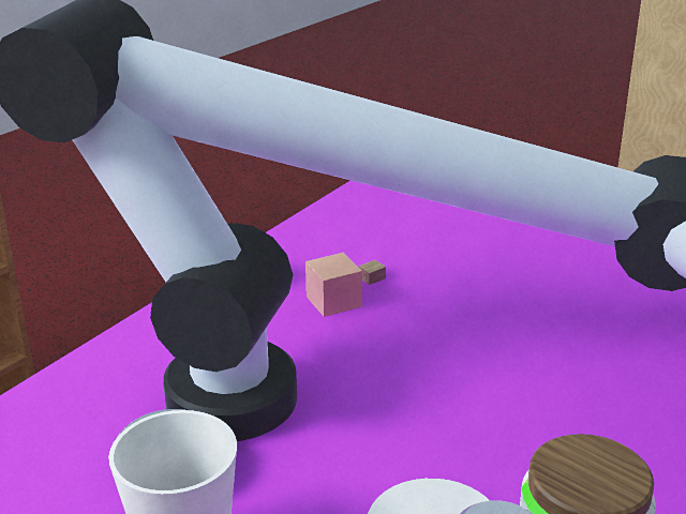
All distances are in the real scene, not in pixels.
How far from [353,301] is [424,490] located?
27.5 cm

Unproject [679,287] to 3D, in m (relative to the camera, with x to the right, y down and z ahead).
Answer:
(0.289, 0.026, 0.867)

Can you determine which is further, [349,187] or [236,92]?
[349,187]

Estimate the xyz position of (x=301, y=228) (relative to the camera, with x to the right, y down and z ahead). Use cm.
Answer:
(-4.8, -3.3, 117.4)

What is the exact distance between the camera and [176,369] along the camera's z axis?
87.3cm

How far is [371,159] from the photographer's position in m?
0.80

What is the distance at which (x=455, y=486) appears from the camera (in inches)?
31.04

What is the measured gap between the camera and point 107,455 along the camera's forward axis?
32.66 inches

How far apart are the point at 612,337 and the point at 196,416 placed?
44.9cm

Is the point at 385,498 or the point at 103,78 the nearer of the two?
the point at 103,78

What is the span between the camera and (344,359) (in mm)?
946

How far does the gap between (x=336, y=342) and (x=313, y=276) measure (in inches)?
3.03

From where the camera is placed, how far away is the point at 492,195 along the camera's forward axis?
824 millimetres

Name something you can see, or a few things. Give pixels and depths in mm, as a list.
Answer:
- block (372, 272): 1058 mm
- cube (333, 284): 995 mm

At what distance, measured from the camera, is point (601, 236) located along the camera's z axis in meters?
0.86

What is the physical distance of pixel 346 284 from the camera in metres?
1.00

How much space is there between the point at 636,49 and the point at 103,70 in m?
1.45
